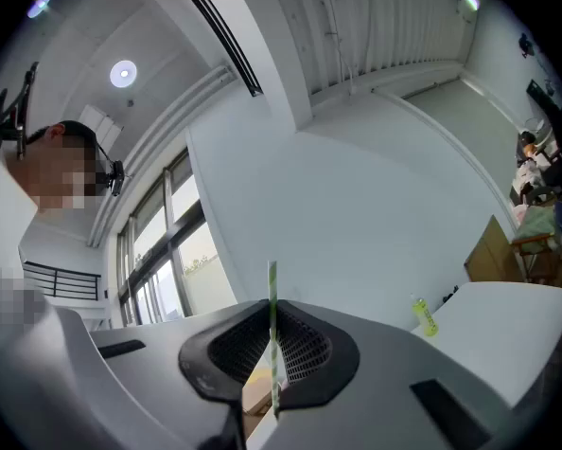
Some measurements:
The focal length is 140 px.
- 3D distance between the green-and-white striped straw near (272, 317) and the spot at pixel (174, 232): 2.08m.
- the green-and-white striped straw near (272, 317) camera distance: 0.10m.
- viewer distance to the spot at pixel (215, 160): 1.49m.
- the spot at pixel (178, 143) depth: 2.42m.
